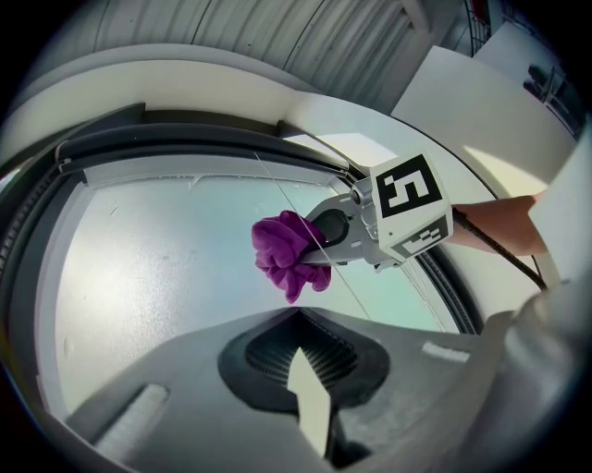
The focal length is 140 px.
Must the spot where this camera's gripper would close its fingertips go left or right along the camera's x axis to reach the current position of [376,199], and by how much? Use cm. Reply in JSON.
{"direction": "right", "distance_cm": 6.8}

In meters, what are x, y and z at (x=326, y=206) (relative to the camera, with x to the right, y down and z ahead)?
(0.039, -0.044, 0.194)

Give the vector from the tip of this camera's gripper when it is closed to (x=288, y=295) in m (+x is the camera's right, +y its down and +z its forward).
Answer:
(-0.021, 0.015, 0.048)

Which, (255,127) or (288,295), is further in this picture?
(255,127)

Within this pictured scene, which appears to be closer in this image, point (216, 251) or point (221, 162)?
point (216, 251)

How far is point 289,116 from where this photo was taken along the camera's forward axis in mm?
781

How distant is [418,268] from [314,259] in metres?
0.378

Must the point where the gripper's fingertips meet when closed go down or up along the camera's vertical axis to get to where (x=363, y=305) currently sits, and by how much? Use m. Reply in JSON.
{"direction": "down", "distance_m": 0.074}

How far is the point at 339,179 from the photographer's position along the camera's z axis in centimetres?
49.9

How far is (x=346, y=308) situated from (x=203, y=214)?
0.292 meters

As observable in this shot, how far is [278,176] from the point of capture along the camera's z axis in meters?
0.400

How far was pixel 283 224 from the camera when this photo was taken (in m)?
0.173

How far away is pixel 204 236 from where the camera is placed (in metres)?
0.188

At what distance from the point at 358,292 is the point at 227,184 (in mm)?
365

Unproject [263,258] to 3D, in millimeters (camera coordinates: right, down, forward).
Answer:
(-44, 25, 167)

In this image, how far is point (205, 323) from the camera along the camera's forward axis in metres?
0.122

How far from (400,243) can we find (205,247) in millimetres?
233

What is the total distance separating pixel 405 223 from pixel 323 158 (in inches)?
16.00

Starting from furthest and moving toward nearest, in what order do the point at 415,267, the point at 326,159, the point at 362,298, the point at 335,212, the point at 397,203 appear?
the point at 326,159, the point at 415,267, the point at 362,298, the point at 335,212, the point at 397,203

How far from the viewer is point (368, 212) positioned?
0.143 metres

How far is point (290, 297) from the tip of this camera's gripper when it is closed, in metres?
0.054

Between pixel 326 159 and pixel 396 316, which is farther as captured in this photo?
pixel 326 159

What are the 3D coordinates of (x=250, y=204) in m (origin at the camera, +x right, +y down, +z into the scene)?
(-0.102, -0.069, 0.277)

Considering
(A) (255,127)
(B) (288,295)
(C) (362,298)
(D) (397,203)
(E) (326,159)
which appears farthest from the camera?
(A) (255,127)

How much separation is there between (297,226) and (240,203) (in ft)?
0.499

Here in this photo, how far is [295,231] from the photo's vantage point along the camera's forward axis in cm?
18.3

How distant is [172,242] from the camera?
0.158 m
